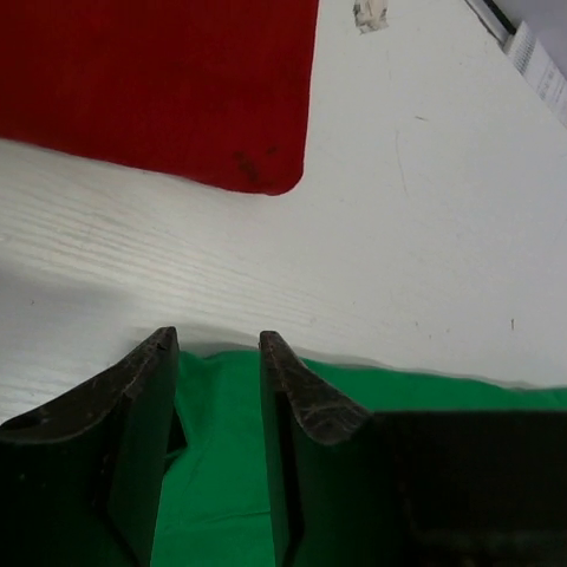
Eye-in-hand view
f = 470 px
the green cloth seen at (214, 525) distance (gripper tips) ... 13 cm
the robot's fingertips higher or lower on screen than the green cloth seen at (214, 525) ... higher
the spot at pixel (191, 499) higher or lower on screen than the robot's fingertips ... lower
